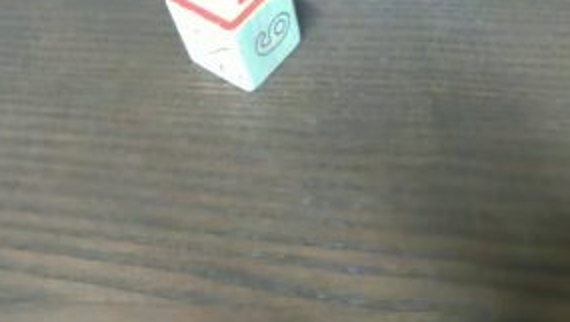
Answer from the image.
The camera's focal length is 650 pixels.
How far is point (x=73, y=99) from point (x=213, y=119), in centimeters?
Close to 5.4 cm.

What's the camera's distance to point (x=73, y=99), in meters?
0.245 m, roughly.

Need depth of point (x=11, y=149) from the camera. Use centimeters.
Depth: 23.8 cm.

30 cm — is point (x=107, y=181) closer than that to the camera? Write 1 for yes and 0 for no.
1

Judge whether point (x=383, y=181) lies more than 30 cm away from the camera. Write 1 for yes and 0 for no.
0

